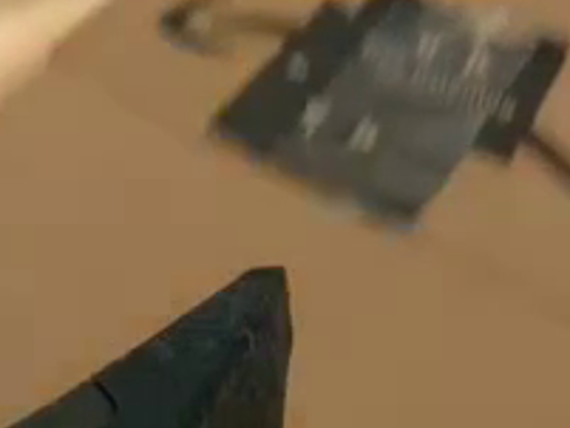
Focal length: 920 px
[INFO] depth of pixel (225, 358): 8.0 cm.
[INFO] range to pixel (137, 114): 27.7 cm.
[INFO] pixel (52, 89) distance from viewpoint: 28.5 cm.
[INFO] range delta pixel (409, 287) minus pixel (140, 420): 16.7 cm.
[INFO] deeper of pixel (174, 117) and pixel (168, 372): Pixel (174, 117).
